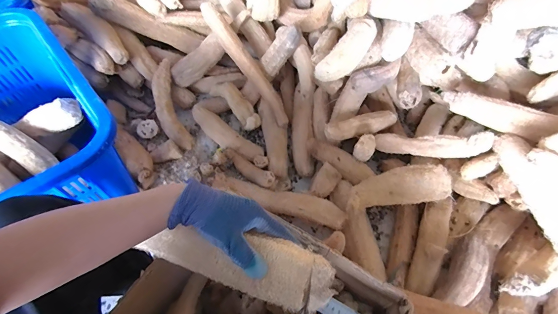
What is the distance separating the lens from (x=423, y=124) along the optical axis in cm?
98.1

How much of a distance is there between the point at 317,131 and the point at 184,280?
60.5 centimetres

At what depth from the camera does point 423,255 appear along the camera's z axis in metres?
0.76

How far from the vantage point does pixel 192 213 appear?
35.6 centimetres

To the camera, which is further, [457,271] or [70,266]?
[457,271]

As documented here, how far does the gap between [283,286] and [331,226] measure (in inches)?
18.81

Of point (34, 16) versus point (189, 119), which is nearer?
point (34, 16)

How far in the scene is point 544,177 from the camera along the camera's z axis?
0.67m

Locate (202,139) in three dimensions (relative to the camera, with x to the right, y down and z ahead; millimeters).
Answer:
(-265, -63, 1086)

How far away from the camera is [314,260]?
33.8 cm

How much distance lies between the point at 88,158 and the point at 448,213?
0.83 metres

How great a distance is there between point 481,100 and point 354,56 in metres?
0.33

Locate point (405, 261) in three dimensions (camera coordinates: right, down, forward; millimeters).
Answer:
(323, 267, 793)

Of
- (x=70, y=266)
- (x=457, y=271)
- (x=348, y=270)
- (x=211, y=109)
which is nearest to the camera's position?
(x=70, y=266)

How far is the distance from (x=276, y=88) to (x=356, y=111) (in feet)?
1.15

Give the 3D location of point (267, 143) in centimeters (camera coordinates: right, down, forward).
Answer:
(-3.6, -4.5, 101.9)

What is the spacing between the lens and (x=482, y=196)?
770 mm

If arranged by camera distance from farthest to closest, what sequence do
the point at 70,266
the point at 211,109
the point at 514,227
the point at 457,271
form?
the point at 211,109
the point at 514,227
the point at 457,271
the point at 70,266

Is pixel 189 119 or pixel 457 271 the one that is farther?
pixel 189 119

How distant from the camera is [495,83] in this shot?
2.829ft

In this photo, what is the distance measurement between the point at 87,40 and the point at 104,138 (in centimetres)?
73.8

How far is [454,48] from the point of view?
2.477 ft

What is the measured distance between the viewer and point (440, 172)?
2.716ft
